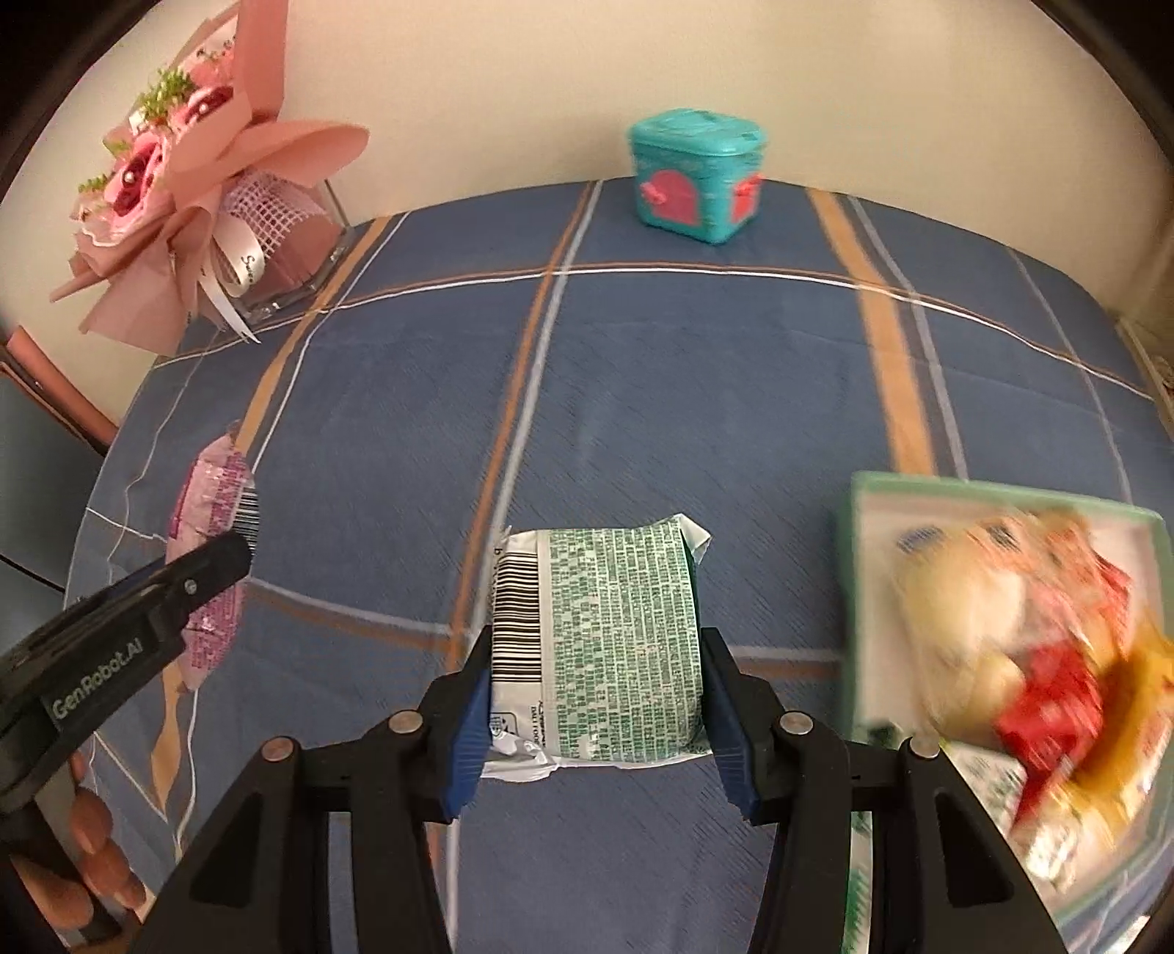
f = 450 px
- Is the measured width of the green-printed barcoded packet at <596, 654> below 34 mm? Answer in JSON.
- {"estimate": false}
- Is the green-printed barcoded packet at <596, 654> a place that the teal toy house box at <698, 160> reaches by moving closer to the camera or farther from the camera? Answer in JSON.
- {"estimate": "closer"}
- For moving the teal toy house box at <698, 160> to the green-printed barcoded packet at <596, 654>, state the direction in the image: up or down. Answer in JSON.
- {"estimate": "down"}
